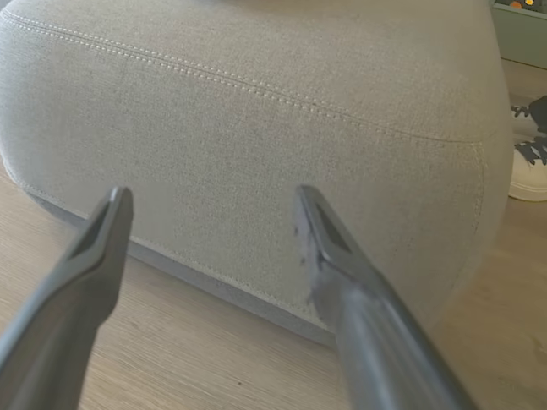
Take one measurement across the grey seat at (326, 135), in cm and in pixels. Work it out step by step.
True size: about 55.3 cm
Edges: (22, 187), (505, 106)
Apparent size = sqrt((505 - 22)^2 + (187 - 106)^2) = 490 px
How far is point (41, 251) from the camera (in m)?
0.61
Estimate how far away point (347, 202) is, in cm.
34.3
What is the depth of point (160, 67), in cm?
38.6
